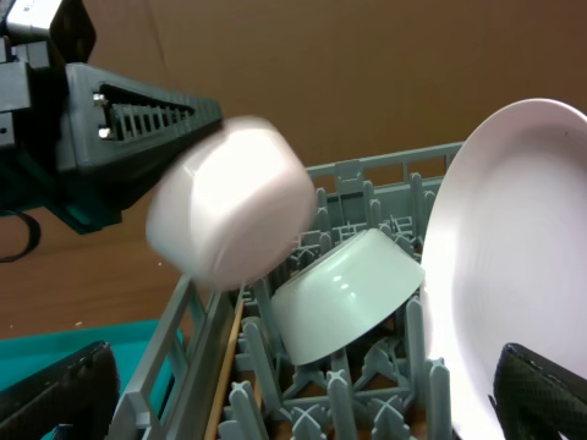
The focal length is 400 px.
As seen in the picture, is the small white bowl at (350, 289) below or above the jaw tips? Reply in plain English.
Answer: In the picture, the small white bowl at (350, 289) is above the jaw tips.
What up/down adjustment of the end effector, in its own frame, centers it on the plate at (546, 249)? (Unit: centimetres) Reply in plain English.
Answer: The up/down move of the end effector in its own frame that lines it up with the plate at (546, 249) is 3.2 cm down.
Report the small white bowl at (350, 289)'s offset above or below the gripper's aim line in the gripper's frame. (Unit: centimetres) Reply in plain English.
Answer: The up/down move of the end effector in its own frame that lines it up with the small white bowl at (350, 289) is 6.7 cm down.
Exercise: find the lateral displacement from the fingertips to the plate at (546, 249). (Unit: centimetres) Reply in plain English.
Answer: The horizontal offset in the image from the tool tip to the plate at (546, 249) is 12.8 cm right.
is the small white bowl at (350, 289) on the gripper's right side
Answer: yes
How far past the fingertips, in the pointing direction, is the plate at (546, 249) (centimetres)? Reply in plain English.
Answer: Along the tool axis, the plate at (546, 249) sits beyond the tool tip by 11.4 cm.
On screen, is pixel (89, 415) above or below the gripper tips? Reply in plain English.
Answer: In the image, pixel (89, 415) is below the gripper tips.
